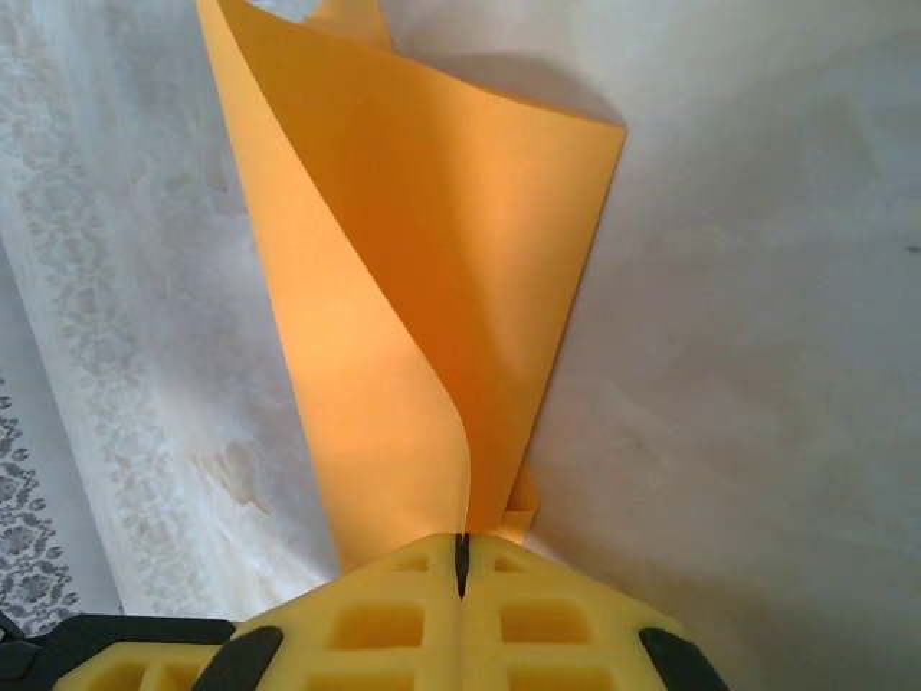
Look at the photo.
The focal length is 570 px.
(1) In the wrist view, how should the gripper be shifted to sit in line with the sheet @ 419,288 in m? Tell me briefly.
Solution: 0.007 m left and 0.043 m up.
(2) How much more forward travel do the fingers need to be level with the sheet @ 419,288 in m? Tell me briefly.
Solution: 0.014 m more.
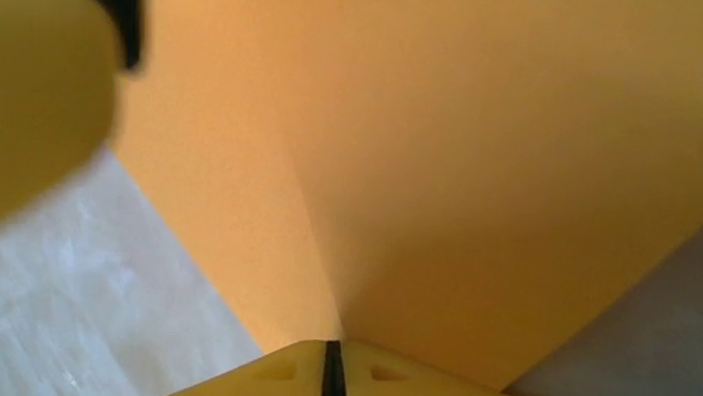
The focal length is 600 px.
(3) In the wrist view, how should the gripper be shifted to sit in line with the sheet @ 533,78 in m? Tell me briefly.
Solution: 0.020 m right and 0.051 m up.
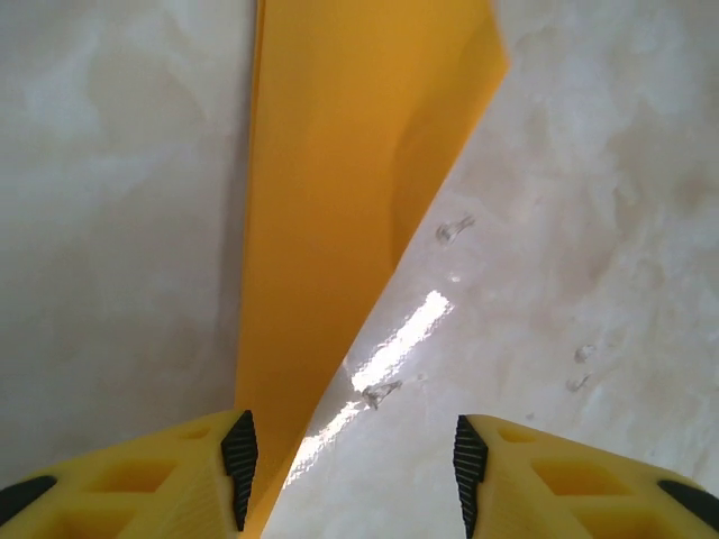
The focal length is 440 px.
(4) In the wrist view, how should the gripper be shifted to sit in line with the paper @ 337,202 in m? Tell me briefly.
Solution: 0.005 m left and 0.037 m up.
